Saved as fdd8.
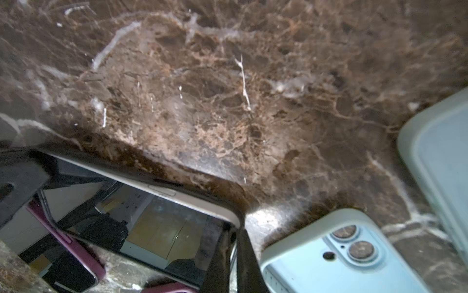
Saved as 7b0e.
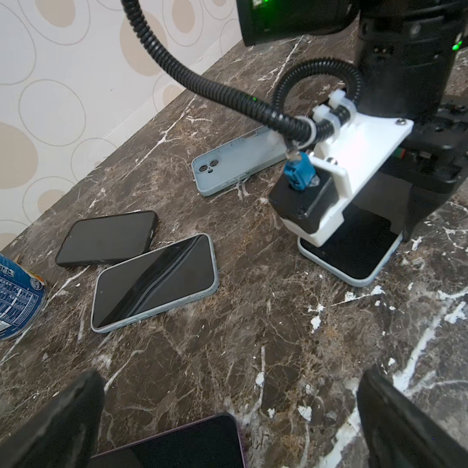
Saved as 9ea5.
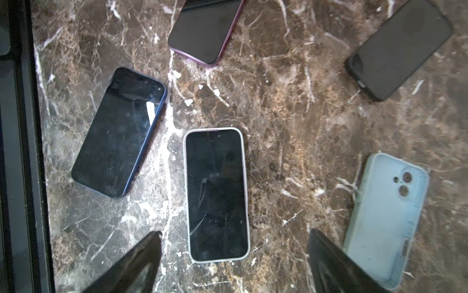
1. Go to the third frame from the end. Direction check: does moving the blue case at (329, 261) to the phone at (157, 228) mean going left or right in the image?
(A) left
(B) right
(A) left
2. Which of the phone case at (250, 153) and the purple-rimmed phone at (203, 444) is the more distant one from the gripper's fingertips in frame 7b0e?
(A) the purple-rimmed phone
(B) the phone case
(B) the phone case
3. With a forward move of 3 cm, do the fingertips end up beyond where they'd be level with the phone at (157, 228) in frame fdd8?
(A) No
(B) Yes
(B) Yes
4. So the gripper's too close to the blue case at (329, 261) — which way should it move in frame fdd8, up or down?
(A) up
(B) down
(A) up
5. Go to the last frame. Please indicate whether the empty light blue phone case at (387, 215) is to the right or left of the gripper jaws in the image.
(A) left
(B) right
(B) right
